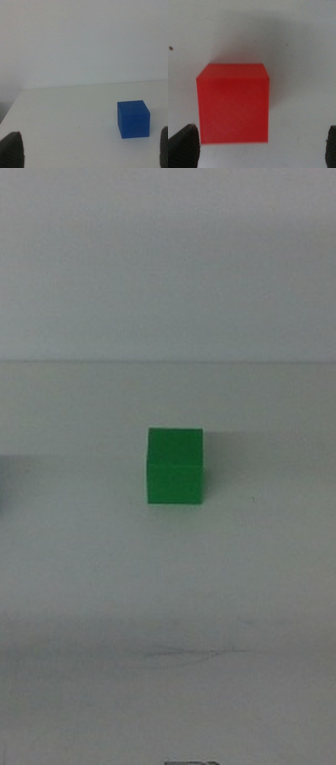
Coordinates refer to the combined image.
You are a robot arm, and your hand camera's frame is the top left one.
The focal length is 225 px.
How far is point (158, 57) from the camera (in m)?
0.629
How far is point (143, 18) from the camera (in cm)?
58.5
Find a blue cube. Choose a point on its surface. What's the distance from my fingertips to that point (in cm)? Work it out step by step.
Where the fingertips would meet: at (93, 146), depth ≈ 11.9 cm
Blue cube: at (133, 119), depth ≈ 40.5 cm
Ahead = object depth − fingertip depth = 40.5 − 11.9 = 28.6 cm
Right of the fingertips ≈ 8.1 cm
Down from the fingertips ≈ 2.5 cm
Distance = √(ahead² + right² + down²) = √(28.6² + 8.1² + 2.5²) = 29.8 cm
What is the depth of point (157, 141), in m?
0.409
